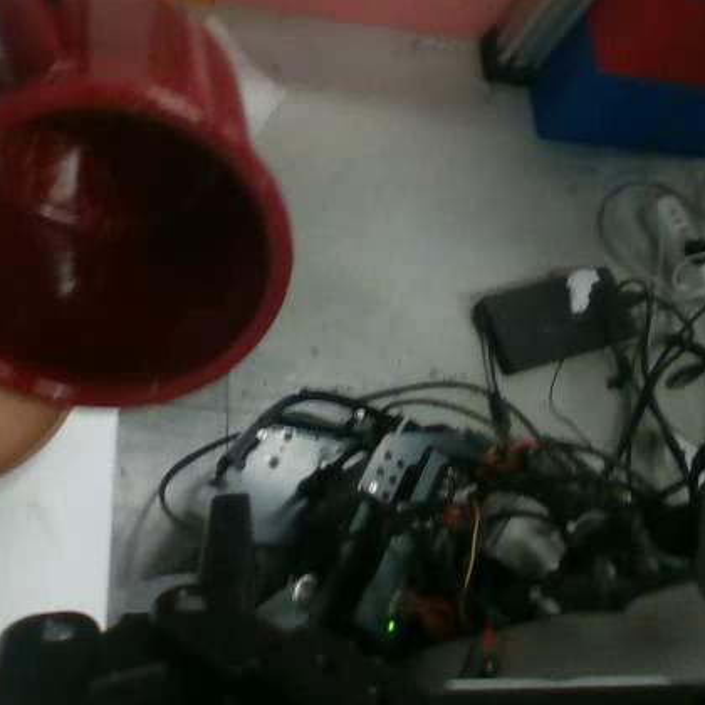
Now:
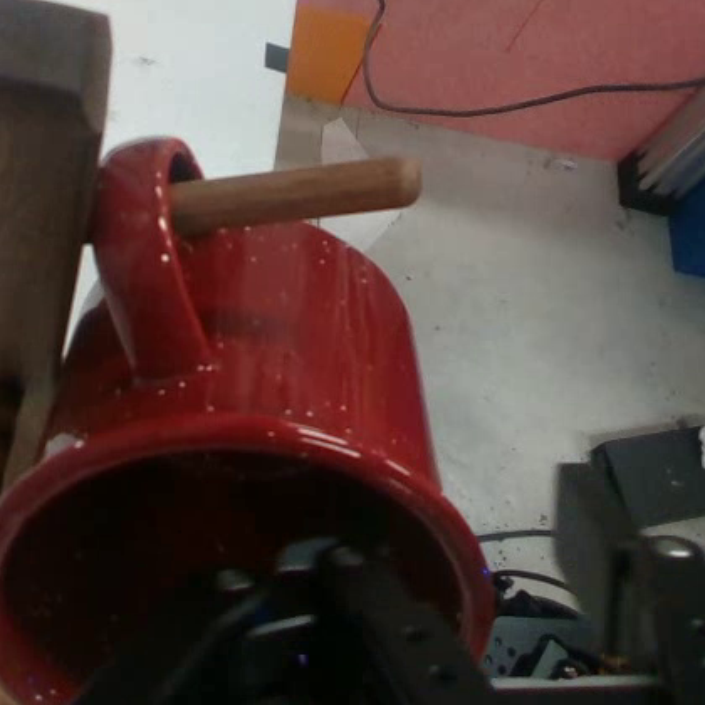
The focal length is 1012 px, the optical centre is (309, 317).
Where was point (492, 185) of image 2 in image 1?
[363, 70]
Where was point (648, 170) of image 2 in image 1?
[506, 43]
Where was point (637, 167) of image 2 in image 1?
[496, 42]
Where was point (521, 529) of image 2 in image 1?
[413, 383]
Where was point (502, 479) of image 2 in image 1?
[394, 340]
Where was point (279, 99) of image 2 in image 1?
out of view
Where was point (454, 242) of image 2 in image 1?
[331, 127]
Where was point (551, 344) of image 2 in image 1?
[429, 215]
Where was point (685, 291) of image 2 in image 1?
[549, 155]
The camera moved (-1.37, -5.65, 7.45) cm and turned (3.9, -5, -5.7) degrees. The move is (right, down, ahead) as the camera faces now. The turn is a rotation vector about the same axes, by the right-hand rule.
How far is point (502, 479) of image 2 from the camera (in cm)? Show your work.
Match in image 1: (394, 340)
Lens distortion: small
With the camera's turn undone = (394, 340) rotated by (-3.9, 5, 5.7) degrees = (478, 423)
Parallax in y = 423 − 479 = -56 px
Pixels from centre = 423 − 317 = 106 px
Depth = (focal length × move down − pixels from centre × move ahead) / parallax = (1012 × (-5.65) − 106 × 7.45) / (-56) = (-5717.8 − 789.7) / (-56) = -6507.5 / (-56) = 116.2 cm
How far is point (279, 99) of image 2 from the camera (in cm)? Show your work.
Match in image 1: out of view, so can't triangulate
Estimated depth ≈ 57.5 cm
